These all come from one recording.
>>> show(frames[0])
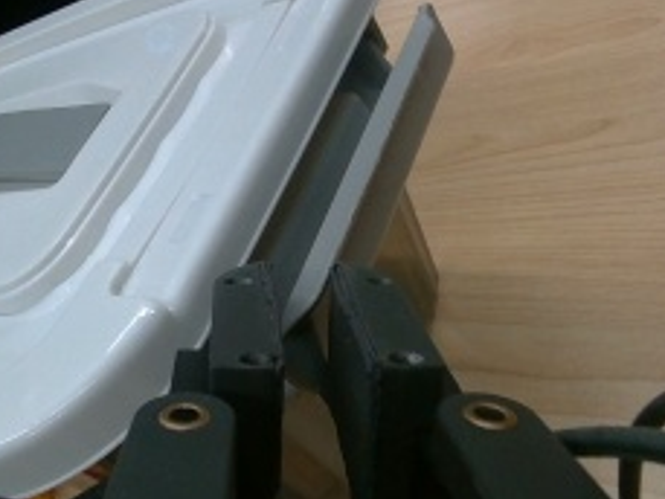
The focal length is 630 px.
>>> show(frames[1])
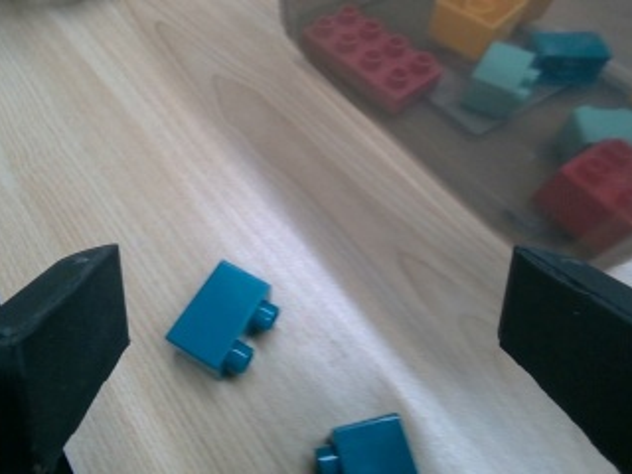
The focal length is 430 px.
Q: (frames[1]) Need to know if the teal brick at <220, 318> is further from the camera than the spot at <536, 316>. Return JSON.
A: {"value": true}
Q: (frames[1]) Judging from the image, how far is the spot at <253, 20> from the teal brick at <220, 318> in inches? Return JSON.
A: {"value_in": 7.2}
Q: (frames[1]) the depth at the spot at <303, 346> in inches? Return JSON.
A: {"value_in": 5.6}
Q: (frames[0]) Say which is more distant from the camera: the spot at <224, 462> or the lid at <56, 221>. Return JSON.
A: {"value": "lid at <56, 221>"}
